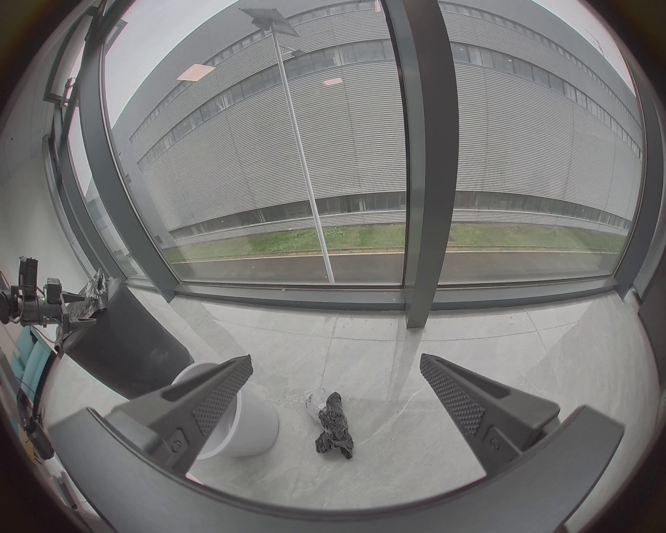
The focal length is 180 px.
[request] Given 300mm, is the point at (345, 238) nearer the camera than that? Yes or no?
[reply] No
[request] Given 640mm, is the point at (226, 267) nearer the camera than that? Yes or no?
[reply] No
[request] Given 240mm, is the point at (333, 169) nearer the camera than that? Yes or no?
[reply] No
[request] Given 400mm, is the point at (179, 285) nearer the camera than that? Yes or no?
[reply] No
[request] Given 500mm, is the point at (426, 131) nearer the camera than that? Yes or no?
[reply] Yes
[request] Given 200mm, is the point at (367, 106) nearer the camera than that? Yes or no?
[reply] No
